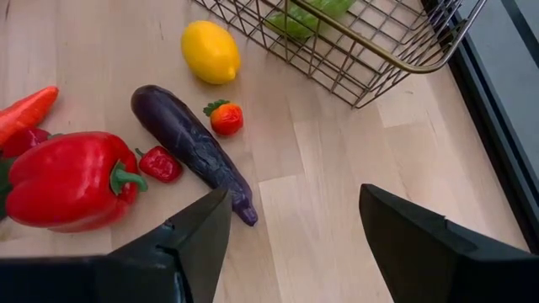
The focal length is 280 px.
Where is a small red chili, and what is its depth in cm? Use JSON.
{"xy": [159, 164], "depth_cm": 25.1}
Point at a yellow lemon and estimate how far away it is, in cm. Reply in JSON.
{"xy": [210, 51], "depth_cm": 26.1}
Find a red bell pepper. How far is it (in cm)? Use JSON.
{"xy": [72, 178], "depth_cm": 19.6}
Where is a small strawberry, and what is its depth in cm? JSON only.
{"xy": [224, 118], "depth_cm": 26.0}
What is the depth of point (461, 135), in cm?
29.4
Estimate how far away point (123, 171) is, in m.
0.222
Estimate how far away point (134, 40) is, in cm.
31.3
